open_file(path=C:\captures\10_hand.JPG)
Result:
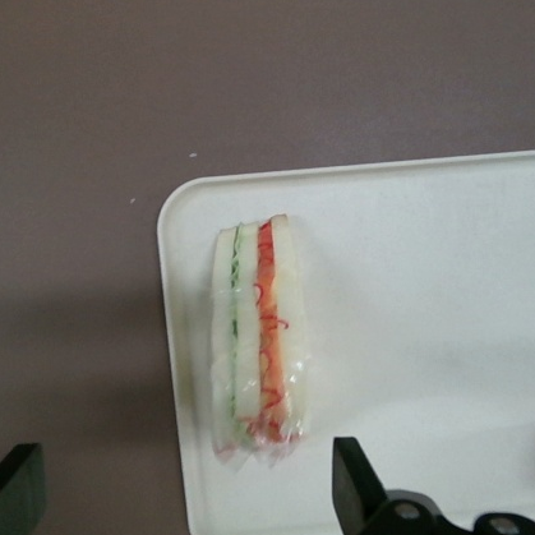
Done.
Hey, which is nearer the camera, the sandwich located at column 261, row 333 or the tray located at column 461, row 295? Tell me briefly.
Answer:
Looks like the sandwich.
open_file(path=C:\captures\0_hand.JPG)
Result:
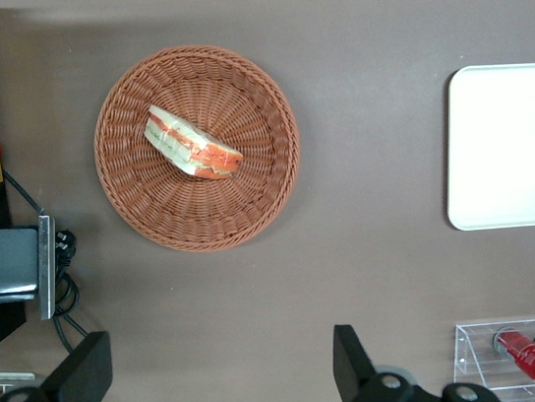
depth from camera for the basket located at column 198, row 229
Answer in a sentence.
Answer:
It's roughly 59.1 cm from the lens.
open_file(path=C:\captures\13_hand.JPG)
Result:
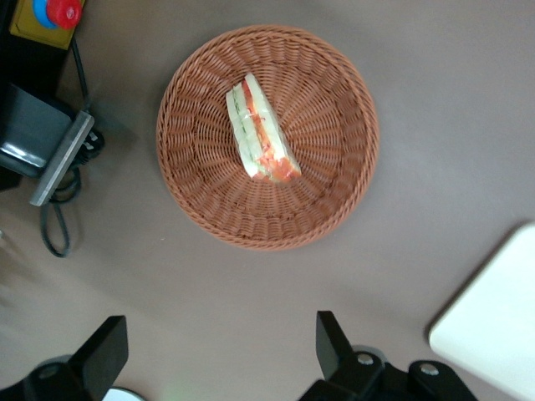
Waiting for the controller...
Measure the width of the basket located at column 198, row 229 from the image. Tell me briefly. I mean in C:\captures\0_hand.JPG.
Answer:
Looks like 29.2 cm.
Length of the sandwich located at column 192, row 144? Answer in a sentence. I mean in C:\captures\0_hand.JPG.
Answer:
I'd put the sandwich located at column 192, row 144 at 14.1 cm.
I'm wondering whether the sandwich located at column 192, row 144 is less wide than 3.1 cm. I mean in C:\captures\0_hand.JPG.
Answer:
no
